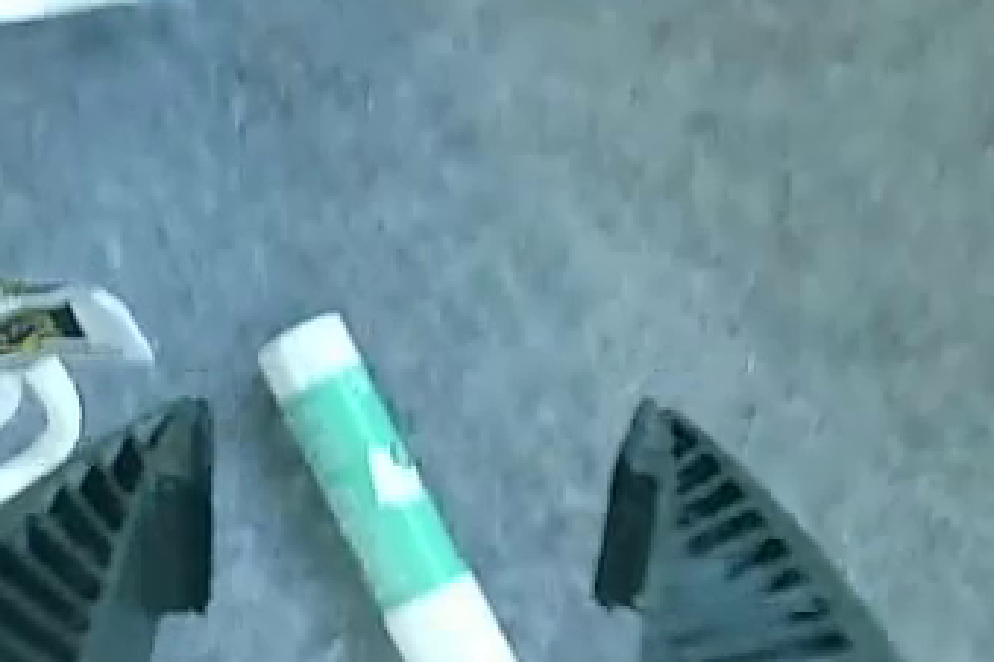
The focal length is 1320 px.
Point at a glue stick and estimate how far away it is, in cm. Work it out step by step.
Pixel: (444, 631)
Edge pixels: (347, 535), (425, 496)
Apparent size = √((425 − 347)² + (535 − 496)²) = 87 px
Real size ≈ 1.8 cm
Depth = focal length × real size / apparent size = 1320 × 1.8 / 87 = 27.3 cm
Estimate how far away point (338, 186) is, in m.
0.300
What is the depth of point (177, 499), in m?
0.116
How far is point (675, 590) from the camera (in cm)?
10.0
